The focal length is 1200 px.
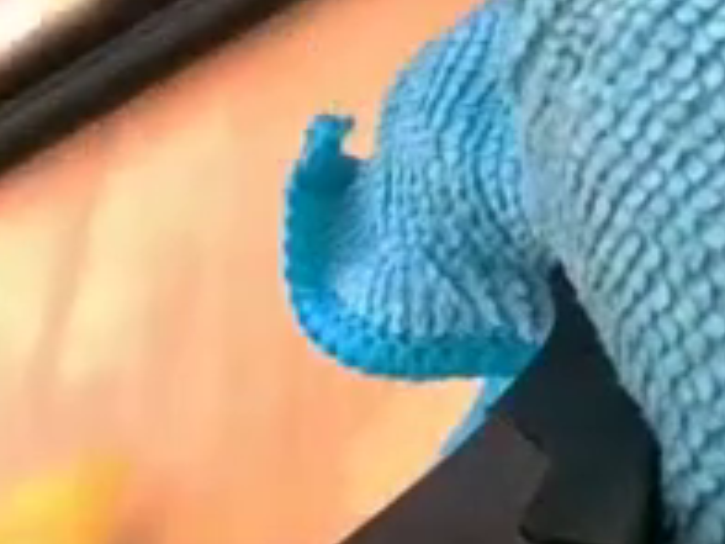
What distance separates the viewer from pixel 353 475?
391 millimetres

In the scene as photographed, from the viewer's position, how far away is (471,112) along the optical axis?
0.379ft

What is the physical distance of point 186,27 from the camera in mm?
578

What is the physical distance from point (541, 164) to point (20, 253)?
524mm

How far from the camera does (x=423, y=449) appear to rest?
37.9cm

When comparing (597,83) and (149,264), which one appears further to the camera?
(149,264)

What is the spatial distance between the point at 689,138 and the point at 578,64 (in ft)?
0.035

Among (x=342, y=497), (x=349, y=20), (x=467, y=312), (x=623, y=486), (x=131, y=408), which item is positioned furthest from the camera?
(x=349, y=20)

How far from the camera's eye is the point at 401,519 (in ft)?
0.217

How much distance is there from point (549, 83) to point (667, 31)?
1.0cm

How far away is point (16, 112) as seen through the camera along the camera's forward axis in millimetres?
627

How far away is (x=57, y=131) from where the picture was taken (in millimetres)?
620

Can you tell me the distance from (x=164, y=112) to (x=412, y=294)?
47.5cm

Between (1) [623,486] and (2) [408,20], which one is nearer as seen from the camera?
(1) [623,486]

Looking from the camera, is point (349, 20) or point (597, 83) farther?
point (349, 20)

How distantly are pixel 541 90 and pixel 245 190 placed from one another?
426 millimetres

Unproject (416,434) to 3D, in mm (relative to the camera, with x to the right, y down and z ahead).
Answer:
(18, 50, 384)

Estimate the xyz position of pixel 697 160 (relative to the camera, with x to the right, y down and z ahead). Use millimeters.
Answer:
(22, -7, 78)

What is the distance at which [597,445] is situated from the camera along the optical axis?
71 millimetres

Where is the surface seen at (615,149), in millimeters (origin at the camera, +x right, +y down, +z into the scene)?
(17, -8, 81)

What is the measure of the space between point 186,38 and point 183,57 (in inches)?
0.42

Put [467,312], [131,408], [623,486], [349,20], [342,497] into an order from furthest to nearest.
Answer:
[349,20] → [131,408] → [342,497] → [467,312] → [623,486]

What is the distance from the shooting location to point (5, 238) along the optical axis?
1.969 feet
